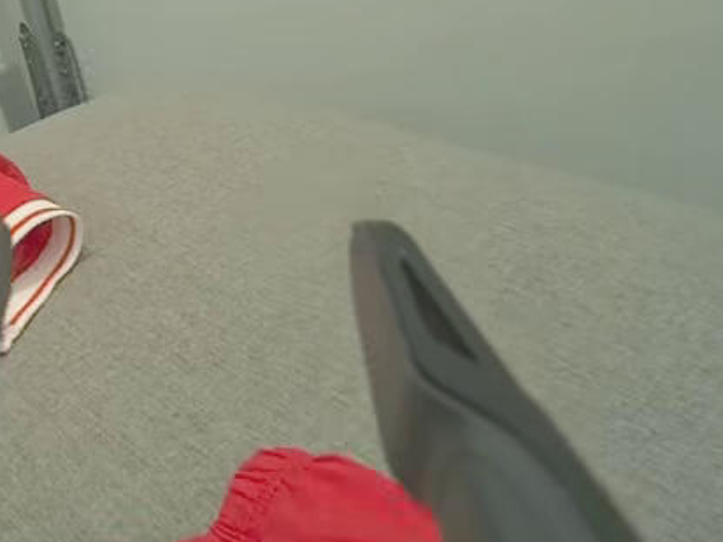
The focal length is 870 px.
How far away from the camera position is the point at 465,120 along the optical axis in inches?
31.34

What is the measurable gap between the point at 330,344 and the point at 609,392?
0.095 metres

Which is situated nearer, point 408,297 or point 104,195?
point 408,297

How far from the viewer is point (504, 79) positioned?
2.474 ft

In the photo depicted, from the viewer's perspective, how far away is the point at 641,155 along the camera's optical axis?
2.376 ft

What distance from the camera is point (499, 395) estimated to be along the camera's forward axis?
8.7cm

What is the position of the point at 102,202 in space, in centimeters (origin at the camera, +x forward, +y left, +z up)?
(45.1, 13.7, 3.6)

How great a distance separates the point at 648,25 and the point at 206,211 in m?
0.389

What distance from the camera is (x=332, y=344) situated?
341 mm

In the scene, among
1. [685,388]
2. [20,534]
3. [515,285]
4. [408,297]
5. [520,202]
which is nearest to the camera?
[408,297]

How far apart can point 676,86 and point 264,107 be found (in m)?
0.307

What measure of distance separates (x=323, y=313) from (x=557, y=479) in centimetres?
27.8

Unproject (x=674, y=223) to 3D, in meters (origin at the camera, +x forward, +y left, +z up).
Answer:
(0.409, -0.130, 0.022)

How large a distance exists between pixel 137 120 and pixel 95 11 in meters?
0.552

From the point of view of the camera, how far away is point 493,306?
0.355m

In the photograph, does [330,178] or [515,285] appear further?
[330,178]

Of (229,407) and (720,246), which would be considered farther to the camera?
(720,246)

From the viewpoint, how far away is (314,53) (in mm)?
853

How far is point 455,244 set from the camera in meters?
0.391

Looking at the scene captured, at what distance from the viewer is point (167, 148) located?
50.3 centimetres

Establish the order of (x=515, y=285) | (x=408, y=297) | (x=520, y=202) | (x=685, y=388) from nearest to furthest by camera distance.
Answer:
(x=408, y=297)
(x=685, y=388)
(x=515, y=285)
(x=520, y=202)

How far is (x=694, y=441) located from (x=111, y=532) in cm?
18.1

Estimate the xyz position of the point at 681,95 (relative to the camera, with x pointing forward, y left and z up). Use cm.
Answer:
(68.0, -22.5, 12.8)
